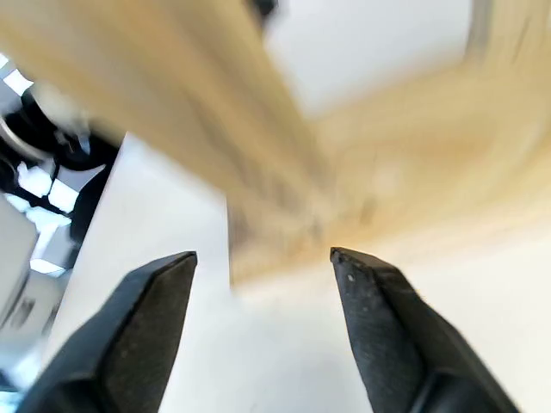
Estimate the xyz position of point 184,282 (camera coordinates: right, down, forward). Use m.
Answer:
(-0.030, 0.018, 0.092)

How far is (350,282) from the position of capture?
85mm

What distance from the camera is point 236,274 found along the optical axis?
173 mm

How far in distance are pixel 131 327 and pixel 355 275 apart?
62 mm

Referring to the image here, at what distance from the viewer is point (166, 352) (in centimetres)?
7.8

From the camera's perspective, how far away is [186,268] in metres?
0.093

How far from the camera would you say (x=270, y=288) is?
0.156 meters

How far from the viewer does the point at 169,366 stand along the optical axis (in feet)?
0.265

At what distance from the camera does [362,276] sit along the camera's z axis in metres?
0.076

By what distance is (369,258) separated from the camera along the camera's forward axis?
80 mm

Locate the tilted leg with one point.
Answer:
(172,95)

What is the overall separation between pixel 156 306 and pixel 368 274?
0.058 meters

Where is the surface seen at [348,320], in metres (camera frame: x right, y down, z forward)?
(0.026, 0.030, 0.088)
